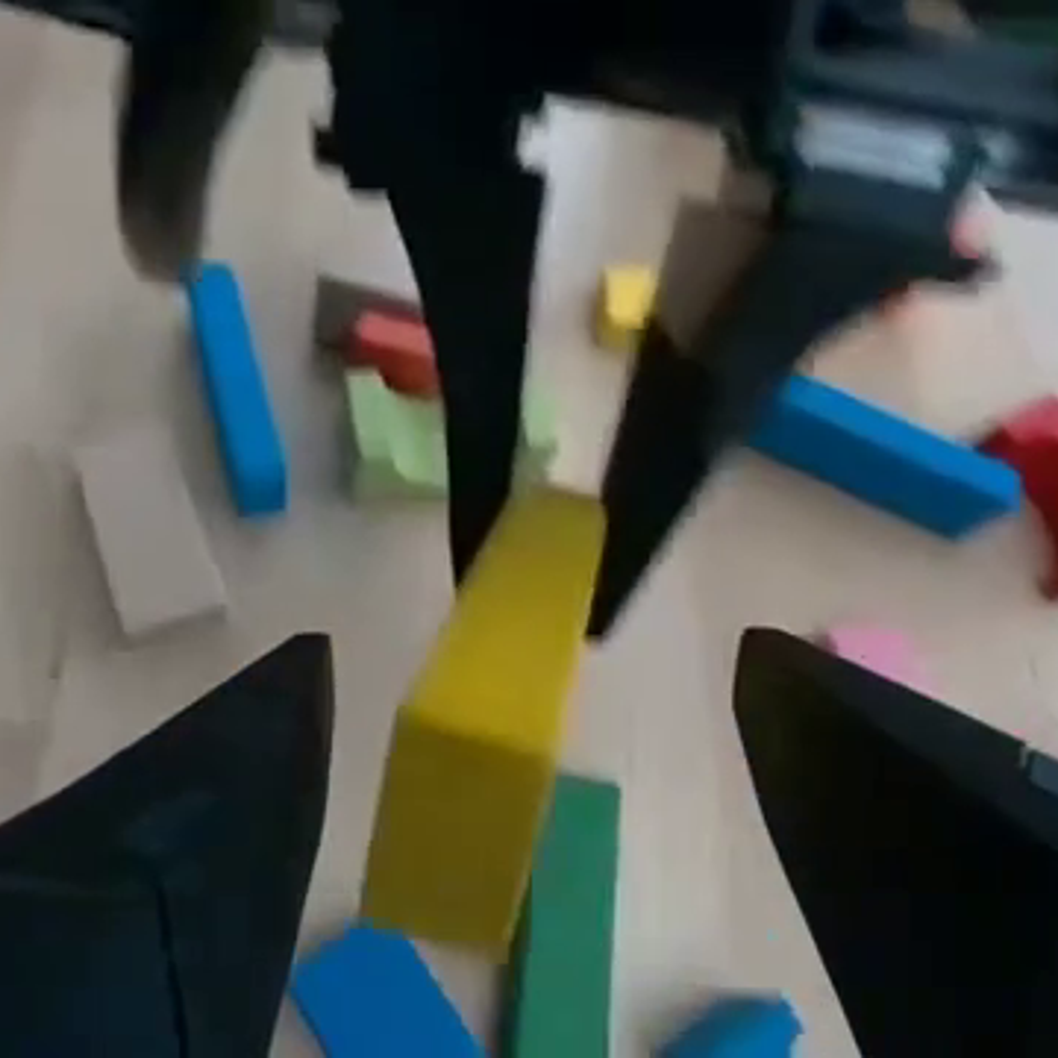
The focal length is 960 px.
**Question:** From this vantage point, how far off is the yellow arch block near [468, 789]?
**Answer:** 9.0cm

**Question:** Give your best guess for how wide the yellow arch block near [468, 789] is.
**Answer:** 1.5cm

